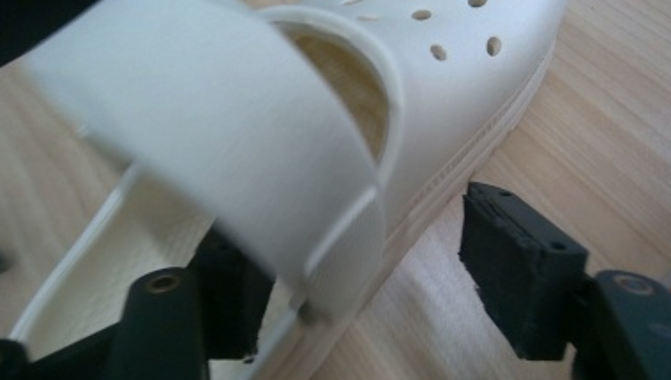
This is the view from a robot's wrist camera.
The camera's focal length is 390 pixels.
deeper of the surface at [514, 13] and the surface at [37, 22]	the surface at [37, 22]
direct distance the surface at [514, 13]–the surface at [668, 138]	11 cm
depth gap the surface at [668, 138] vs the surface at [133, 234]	3 cm
